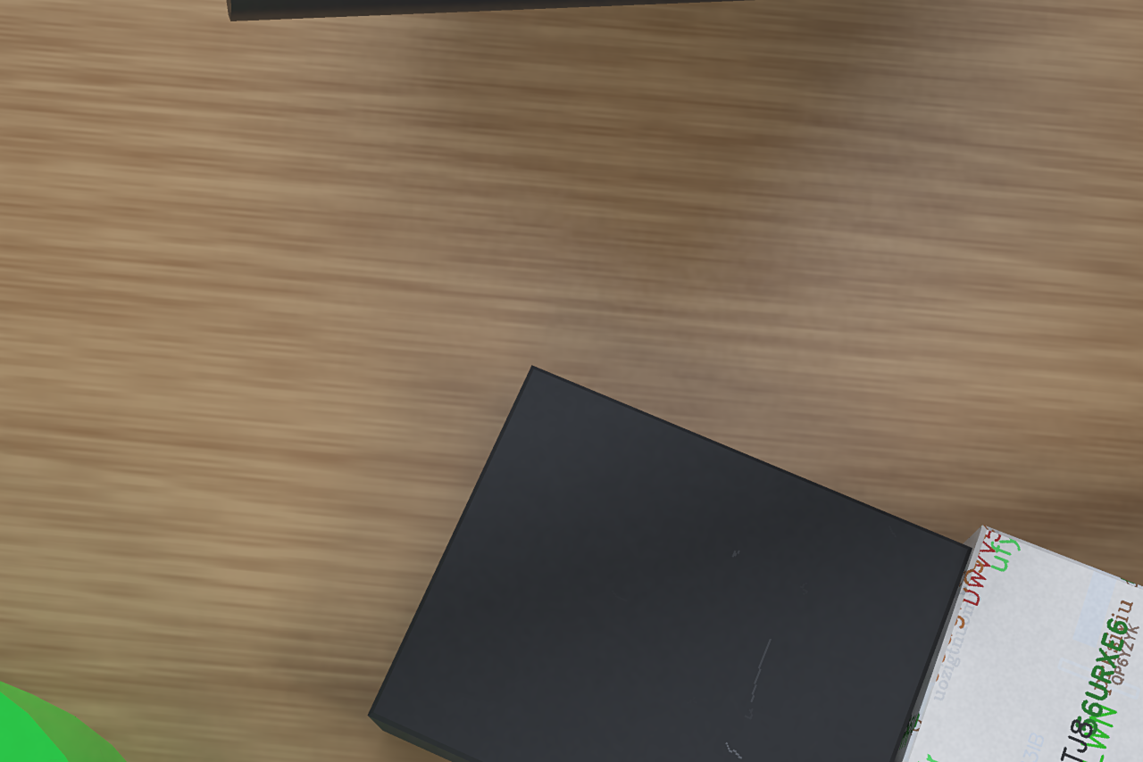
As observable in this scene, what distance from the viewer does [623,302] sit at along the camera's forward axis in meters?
0.323

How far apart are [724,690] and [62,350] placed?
0.144 meters

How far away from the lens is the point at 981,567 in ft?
0.914

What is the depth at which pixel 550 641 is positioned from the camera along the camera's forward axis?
27.7 cm

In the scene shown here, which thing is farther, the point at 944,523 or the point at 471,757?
the point at 944,523

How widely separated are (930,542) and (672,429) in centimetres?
4.8

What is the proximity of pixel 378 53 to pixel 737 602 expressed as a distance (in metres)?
0.139

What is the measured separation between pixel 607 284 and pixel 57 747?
0.135 m

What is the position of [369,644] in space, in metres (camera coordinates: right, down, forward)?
(-0.037, 0.048, 0.302)

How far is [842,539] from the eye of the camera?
282 mm

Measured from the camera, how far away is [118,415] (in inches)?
12.43

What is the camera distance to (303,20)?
34.2cm

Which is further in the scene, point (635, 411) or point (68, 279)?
point (68, 279)

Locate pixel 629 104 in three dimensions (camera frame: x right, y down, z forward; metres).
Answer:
(0.012, -0.056, 0.336)

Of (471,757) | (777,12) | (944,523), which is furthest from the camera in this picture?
(777,12)

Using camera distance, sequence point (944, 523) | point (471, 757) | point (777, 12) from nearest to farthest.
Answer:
point (471, 757)
point (944, 523)
point (777, 12)

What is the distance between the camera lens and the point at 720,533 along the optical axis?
0.283m

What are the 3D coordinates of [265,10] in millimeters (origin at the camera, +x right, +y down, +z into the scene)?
(-36, -43, 192)

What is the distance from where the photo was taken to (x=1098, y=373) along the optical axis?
318 mm

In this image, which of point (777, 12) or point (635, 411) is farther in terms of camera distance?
point (777, 12)

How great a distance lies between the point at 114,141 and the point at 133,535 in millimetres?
82

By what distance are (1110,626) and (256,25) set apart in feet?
0.670

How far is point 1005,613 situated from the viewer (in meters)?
0.276
